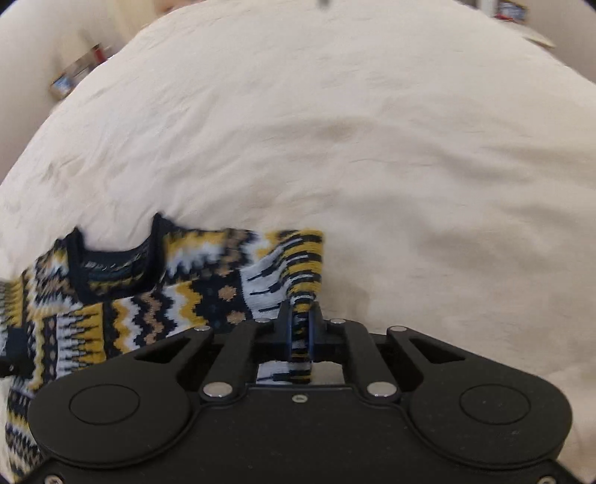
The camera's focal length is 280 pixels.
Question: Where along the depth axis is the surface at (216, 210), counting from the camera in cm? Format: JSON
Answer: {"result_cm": 25}

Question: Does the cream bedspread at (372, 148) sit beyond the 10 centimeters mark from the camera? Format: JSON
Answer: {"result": true}

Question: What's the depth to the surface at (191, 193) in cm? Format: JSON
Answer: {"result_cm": 27}

